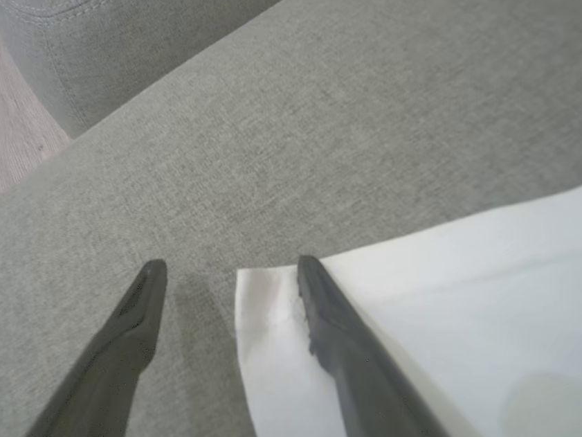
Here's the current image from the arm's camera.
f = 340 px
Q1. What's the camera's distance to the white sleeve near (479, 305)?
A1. 92mm

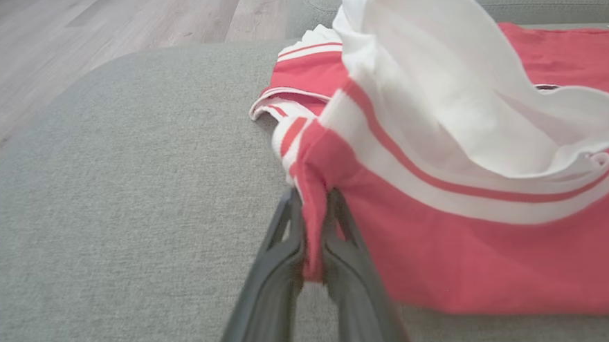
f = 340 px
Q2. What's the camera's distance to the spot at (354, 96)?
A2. 106mm

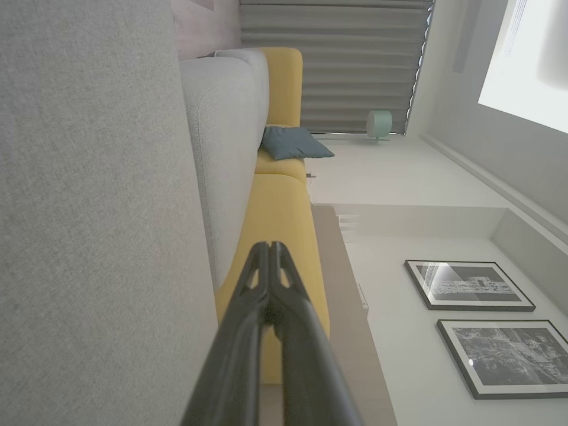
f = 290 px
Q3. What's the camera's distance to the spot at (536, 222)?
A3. 2002mm

